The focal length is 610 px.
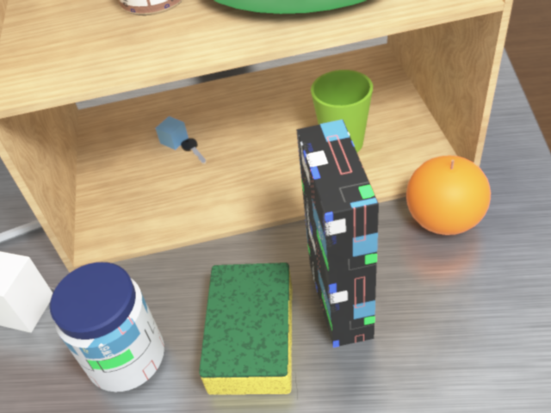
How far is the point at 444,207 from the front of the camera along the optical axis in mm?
563

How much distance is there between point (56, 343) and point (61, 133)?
0.817 feet

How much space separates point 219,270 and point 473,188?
0.25 metres

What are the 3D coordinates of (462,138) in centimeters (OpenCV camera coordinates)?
(19.8, -7.1, 64.7)

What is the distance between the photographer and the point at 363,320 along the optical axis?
0.51m

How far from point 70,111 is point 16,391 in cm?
36.1

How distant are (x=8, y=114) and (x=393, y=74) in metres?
0.49

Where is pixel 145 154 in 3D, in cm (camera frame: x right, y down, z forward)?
(-15.7, -6.3, 72.9)

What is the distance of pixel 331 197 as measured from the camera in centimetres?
41.6

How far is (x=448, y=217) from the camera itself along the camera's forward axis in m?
0.57

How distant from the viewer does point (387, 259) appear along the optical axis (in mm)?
597

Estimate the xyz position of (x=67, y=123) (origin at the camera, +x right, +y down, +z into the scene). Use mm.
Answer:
(-253, -101, 730)

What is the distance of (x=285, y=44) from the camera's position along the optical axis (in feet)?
1.62

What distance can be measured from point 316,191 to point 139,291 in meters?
0.18

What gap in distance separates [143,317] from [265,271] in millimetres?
121

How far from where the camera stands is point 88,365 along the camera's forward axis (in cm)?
49.2

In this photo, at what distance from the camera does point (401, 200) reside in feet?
2.12

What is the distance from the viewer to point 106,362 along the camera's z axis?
486 mm
